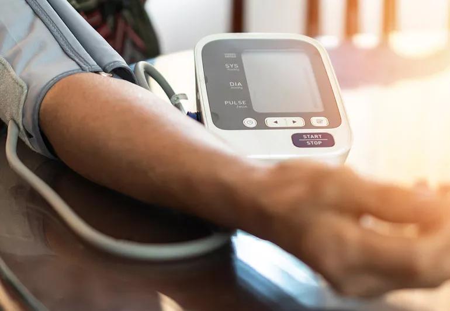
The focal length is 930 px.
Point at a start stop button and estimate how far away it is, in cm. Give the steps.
Position in the image: (312, 140)
Endpoints: (292, 140), (333, 140)
Size in the image = 333 − 292 = 41 px
Actual size ≈ 3.2 cm
Distance = focal length × actual size / size in the image = 930 × 3.2 / 41 = 72.6 cm
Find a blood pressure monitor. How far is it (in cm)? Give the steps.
Position in the image: (272, 97)
Endpoints: (194, 52), (350, 142)
Size in the image = √((350 − 194)² + (142 − 52)²) = 180 px
Actual size ≈ 14.6 cm
Distance = focal length × actual size / size in the image = 930 × 14.6 / 180 = 75.4 cm
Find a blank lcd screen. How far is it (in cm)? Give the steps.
Position in the image: (281, 81)
Endpoints: (242, 58), (323, 107)
Size in the image = √((323 − 242)² + (107 − 58)²) = 95 px
Actual size ≈ 7.9 cm
Distance = focal length × actual size / size in the image = 930 × 7.9 / 95 = 77.3 cm
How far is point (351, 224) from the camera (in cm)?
52.7
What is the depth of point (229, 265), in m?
0.610
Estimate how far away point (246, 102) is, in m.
0.755
